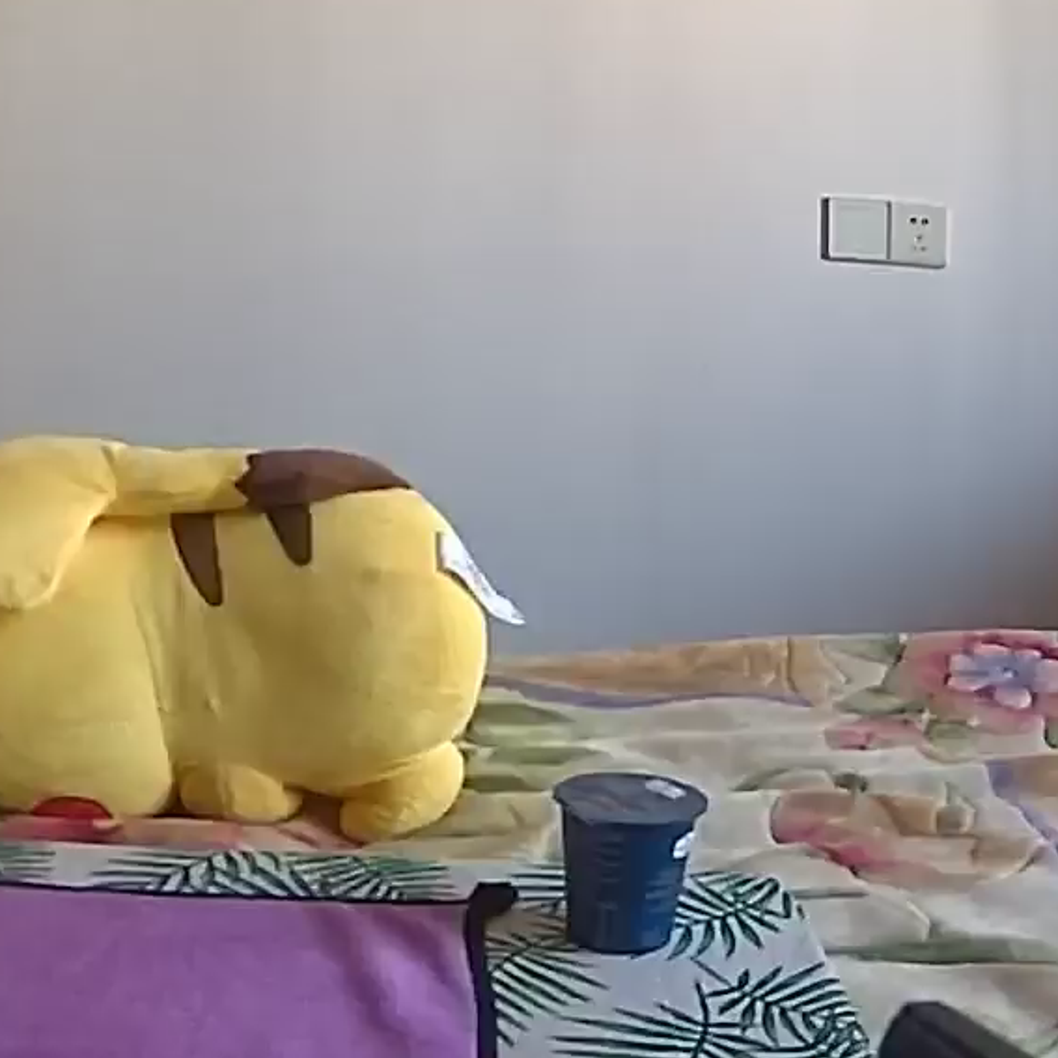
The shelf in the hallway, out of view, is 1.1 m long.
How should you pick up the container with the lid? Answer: Grip its sides gently and keep it upright.
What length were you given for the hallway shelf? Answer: 1.1 m
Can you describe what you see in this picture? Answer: A big yellow plush toy with brown markings lies on a floral-covered surface against a plain wall, with a dark blue cup and a purple cloth on a leaf-patterned surface in front of it.
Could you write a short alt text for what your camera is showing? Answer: A plush toy and a lidded cup in front of a pale wall with a socket.
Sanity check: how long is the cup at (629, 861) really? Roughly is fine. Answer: Approximately 0.08 metres
